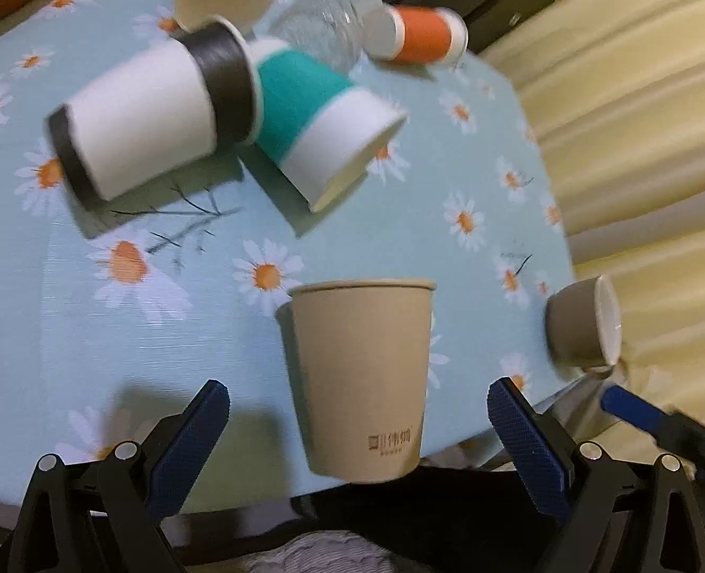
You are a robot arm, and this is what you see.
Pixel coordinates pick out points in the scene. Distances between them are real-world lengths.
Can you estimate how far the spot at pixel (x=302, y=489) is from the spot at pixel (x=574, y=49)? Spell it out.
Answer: One hundred twenty-six centimetres.
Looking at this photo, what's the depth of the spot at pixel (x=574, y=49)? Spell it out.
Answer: Sixty-six centimetres.
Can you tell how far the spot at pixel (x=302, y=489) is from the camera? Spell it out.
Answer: Fifteen centimetres.
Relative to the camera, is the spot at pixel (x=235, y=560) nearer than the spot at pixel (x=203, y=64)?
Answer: Nope.
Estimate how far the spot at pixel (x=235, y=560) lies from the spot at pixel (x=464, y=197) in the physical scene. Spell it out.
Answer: Fifty-four centimetres.
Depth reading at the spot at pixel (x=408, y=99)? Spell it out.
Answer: Twenty-seven centimetres.
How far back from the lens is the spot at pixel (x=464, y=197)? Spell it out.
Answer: Twenty-eight centimetres.
